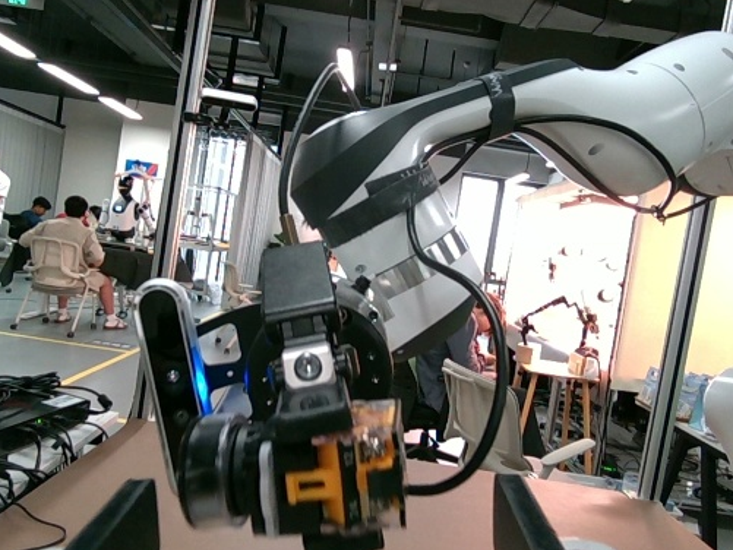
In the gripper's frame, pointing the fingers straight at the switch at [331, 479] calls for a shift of 0.1 in left and 0.9 in down.
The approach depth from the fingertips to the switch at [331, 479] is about 2.1 in.
